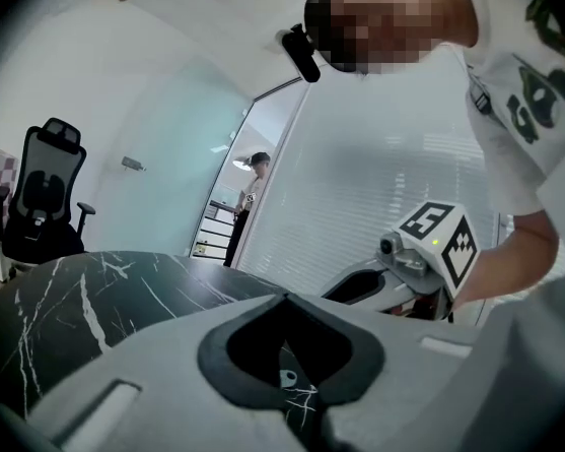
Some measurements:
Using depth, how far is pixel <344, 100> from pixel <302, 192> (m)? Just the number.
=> 0.667
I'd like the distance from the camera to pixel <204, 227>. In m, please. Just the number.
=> 2.134
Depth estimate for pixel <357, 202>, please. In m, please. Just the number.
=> 0.595
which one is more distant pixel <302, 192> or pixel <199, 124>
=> pixel <199, 124>
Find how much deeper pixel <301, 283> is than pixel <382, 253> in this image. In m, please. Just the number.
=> 0.490
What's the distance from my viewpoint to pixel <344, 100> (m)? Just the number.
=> 0.747
